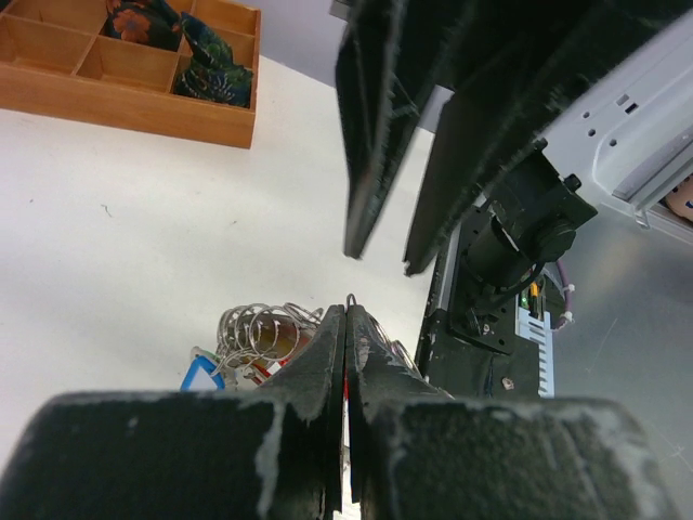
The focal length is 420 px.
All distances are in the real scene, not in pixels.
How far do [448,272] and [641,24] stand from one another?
360mm

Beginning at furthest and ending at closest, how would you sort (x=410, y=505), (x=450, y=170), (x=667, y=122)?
1. (x=667, y=122)
2. (x=450, y=170)
3. (x=410, y=505)

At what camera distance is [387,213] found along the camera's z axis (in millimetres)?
489

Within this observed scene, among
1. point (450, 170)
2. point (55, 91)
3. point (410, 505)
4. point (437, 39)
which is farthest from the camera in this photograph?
point (55, 91)

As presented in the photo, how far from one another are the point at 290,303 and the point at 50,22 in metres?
0.447

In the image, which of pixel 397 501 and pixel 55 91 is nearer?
pixel 397 501

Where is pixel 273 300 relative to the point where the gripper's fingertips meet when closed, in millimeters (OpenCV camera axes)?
(-68, 17, 224)

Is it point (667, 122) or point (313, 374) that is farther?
point (667, 122)

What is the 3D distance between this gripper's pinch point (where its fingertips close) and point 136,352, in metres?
0.231

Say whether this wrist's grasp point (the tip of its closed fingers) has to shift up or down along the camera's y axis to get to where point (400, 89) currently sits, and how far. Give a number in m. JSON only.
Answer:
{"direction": "up", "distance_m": 0.066}

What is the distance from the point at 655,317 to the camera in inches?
20.33

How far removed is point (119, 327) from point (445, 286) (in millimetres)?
299

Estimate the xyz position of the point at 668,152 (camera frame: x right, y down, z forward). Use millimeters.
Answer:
(472, -160, 625)

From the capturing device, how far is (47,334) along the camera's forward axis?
29.9cm

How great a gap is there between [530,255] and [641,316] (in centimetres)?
24.3

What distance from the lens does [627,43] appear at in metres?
0.104

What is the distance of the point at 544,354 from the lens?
0.424 m

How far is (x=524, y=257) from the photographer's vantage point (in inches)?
15.72

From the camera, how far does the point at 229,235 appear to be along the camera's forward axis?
402 mm

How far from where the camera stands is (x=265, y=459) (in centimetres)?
3.1

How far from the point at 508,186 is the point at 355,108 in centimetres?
25.3

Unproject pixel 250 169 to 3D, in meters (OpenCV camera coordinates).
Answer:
(-0.113, -0.099, 0.466)

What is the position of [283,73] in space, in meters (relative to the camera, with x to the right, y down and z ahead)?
(-0.101, -0.270, 0.609)

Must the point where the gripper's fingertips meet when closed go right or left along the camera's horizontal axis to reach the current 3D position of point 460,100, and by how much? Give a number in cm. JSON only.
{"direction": "right", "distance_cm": 4.1}

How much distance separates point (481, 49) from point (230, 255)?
305 millimetres

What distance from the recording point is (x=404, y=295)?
16.62 inches

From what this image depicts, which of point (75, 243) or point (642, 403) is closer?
point (75, 243)
